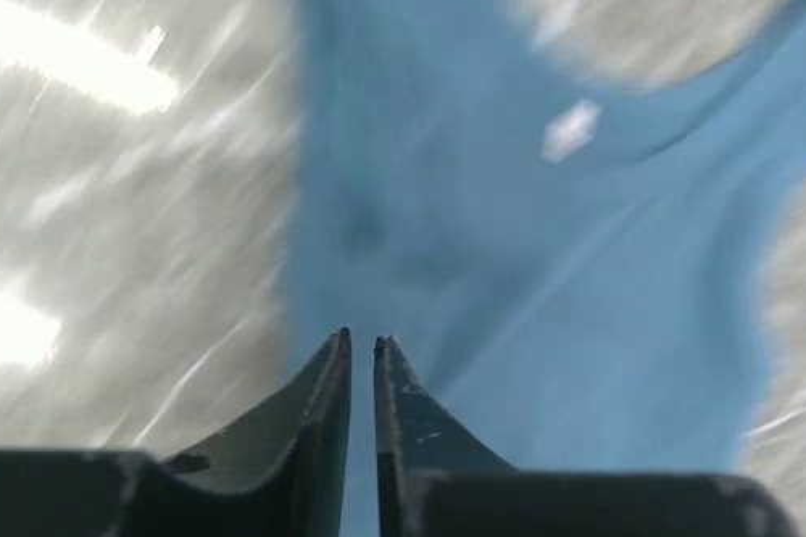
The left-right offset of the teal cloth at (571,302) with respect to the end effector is nine centimetres to the right.
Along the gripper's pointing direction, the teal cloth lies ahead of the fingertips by nine centimetres.
